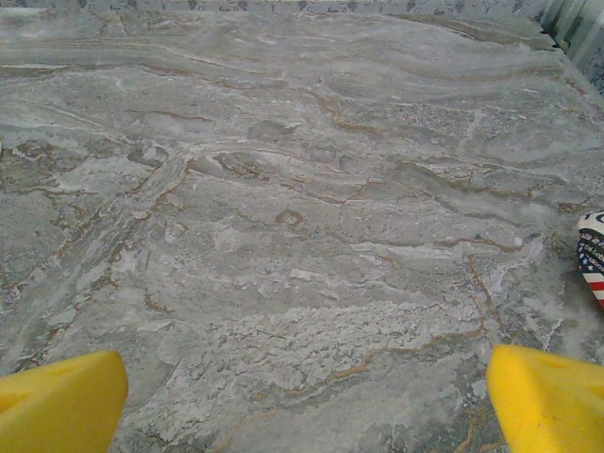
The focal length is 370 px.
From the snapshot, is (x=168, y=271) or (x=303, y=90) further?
(x=303, y=90)

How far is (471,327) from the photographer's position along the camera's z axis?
16.7 cm

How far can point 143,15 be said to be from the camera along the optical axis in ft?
1.170

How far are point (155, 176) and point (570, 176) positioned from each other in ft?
0.843

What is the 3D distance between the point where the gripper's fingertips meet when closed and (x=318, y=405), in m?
0.064

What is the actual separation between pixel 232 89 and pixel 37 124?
137 millimetres

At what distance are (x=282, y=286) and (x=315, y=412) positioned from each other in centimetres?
5.8

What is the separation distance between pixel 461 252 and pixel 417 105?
130 mm

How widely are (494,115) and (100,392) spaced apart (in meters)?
0.285

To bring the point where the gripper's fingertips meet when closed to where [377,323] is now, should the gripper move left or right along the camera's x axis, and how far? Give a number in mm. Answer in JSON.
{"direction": "right", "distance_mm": 33}

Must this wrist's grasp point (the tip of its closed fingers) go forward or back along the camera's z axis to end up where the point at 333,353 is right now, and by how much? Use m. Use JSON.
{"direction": "forward", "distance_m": 0.066}

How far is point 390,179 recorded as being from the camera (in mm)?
224

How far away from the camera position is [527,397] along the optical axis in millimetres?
79

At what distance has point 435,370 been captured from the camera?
155 mm

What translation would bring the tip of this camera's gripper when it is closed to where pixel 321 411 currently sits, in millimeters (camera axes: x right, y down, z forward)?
(6, 37, 52)

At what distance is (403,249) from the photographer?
19.3cm

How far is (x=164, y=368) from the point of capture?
15.4 cm

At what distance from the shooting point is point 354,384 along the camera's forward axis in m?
0.152

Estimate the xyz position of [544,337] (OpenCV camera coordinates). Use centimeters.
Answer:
(10.8, 5.0, 16.4)

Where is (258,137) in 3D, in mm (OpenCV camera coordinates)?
(-30, -60, 246)

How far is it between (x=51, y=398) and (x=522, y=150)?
0.272 meters

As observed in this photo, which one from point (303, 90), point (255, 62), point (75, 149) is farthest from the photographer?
point (255, 62)

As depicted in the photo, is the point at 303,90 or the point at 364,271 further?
the point at 303,90

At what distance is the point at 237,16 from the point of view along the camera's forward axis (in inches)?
14.09

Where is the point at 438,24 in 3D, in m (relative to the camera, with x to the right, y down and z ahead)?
(0.131, -0.197, 0.354)

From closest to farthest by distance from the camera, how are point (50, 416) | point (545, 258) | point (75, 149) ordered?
point (50, 416) < point (545, 258) < point (75, 149)

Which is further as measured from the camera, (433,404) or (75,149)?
(75,149)
